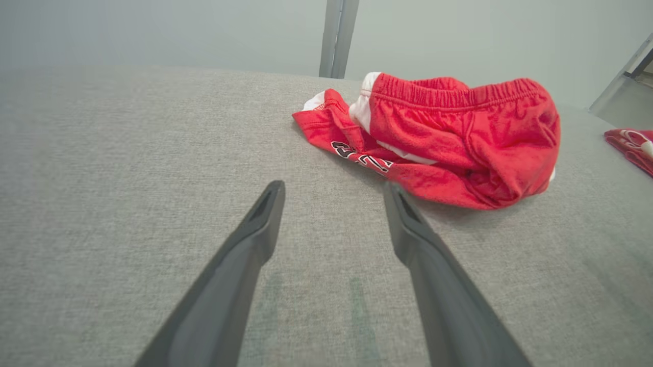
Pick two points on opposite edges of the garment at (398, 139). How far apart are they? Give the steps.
Real size ≈ 19.2 cm
Edge pixels: (305, 135), (559, 147)
Apparent size = √((559 − 305)² + (147 − 135)²) = 254 px
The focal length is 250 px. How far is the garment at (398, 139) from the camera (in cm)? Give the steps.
Depth = focal length × real size ÷ apparent size = 250 × 19.2 ÷ 254 = 18.9 cm
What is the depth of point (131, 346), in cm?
10.9
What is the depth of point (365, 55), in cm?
65.8
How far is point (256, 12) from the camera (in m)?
0.55
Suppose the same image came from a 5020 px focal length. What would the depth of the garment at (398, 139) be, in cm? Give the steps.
Depth = focal length × real size ÷ apparent size = 5020 × 19.2 ÷ 254 = 379.5 cm
